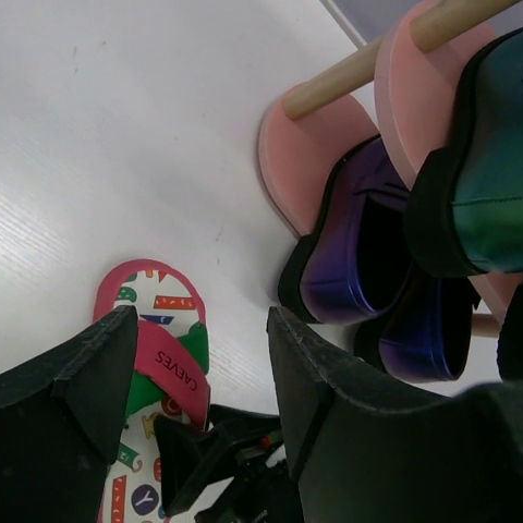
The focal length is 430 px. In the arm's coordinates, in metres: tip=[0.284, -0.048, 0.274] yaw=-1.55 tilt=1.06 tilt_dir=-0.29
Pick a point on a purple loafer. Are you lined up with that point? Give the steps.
Purple loafer: at (344, 272)
Where the gripper would land if lowered straight down: (73, 309)
Offset right in the picture ≈ 0.215 m
Offset up in the picture ≈ 0.031 m
Picture right, in the arm's axes = (cos(yaw), sin(yaw)) = (cos(-1.55), sin(-1.55)) = (0.021, -1.000)
Picture up, in the arm's axes = (-sin(yaw), cos(yaw)) = (1.000, 0.021)
Move = offset right × picture right + offset up × picture up = 0.215 × (0.021, -1.000) + 0.031 × (1.000, 0.021) = (0.036, -0.214) m
New position = tip + move = (0.284, -0.048) + (0.036, -0.214) = (0.320, -0.262) m
Length of the move = √(0.036² + (-0.214)²) = 0.217 m
Lined up (within 0.02 m)? 0.217 ≥ 0.02, so no
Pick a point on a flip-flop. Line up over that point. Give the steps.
Flip-flop: at (168, 384)
Where the gripper would land if lowered straight down: (73, 309)
Offset right in the picture ≈ 0.057 m
Offset up in the picture ≈ -0.058 m
Picture right, in the arm's axes = (cos(yaw), sin(yaw)) = (cos(-1.55), sin(-1.55)) = (0.021, -1.000)
Picture up, in the arm's axes = (-sin(yaw), cos(yaw)) = (1.000, 0.021)
Move = offset right × picture right + offset up × picture up = 0.057 × (0.021, -1.000) + (-0.058) × (1.000, 0.021) = (-0.057, -0.058) m
New position = tip + move = (0.284, -0.048) + (-0.057, -0.058) = (0.227, -0.106) m
Length of the move = √((-0.057)² + (-0.058)²) = 0.081 m
Lined up already (within 0.02 m)? 0.081 ≥ 0.02, so no
